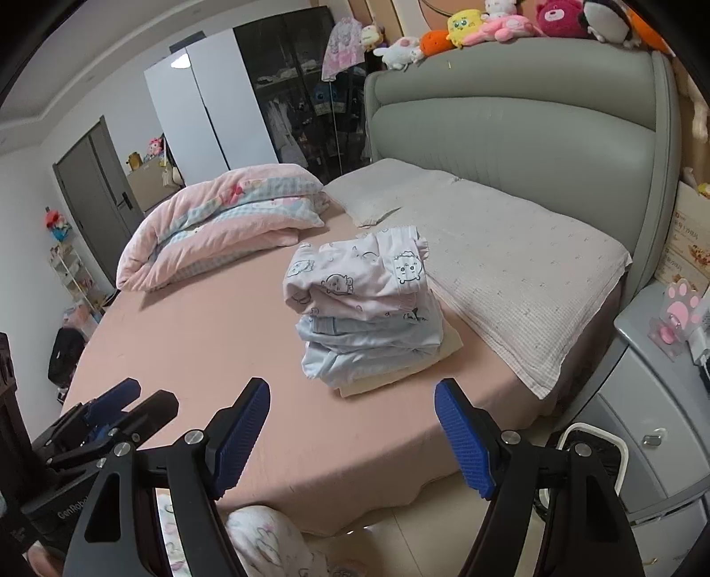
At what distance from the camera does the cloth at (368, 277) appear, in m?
Looks like 0.297 metres.
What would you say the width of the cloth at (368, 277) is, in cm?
I'd put it at 16.0 centimetres.
